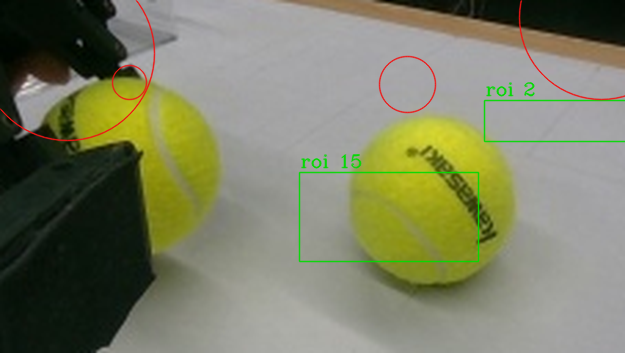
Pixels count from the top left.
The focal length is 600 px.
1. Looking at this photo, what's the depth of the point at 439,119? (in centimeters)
The estimated depth of the point at 439,119 from the camera is 22.3 cm.
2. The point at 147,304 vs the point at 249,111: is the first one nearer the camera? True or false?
true
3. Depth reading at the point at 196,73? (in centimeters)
The photo places the point at 196,73 at a depth of 44.4 cm.
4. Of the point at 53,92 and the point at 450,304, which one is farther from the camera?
As for the point at 450,304 and the point at 53,92, the farther away is the point at 53,92.
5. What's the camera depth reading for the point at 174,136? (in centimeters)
The distance between the lens and the point at 174,136 is 21.3 cm.
